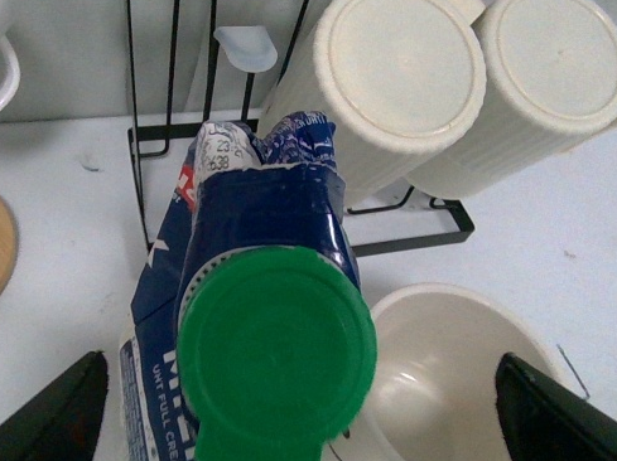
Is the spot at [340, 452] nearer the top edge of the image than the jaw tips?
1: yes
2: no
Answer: 2: no
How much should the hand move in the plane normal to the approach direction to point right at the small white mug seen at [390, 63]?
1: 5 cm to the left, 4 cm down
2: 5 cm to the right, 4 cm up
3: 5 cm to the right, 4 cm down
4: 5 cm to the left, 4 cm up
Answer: 2: 5 cm to the right, 4 cm up
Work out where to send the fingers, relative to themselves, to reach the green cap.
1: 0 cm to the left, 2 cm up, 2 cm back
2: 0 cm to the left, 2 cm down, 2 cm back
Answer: 1: 0 cm to the left, 2 cm up, 2 cm back
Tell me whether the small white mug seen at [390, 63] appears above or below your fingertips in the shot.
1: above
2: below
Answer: 1: above
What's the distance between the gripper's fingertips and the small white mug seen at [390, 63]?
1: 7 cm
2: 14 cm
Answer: 2: 14 cm
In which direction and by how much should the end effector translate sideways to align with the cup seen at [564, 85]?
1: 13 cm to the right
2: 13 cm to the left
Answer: 1: 13 cm to the right
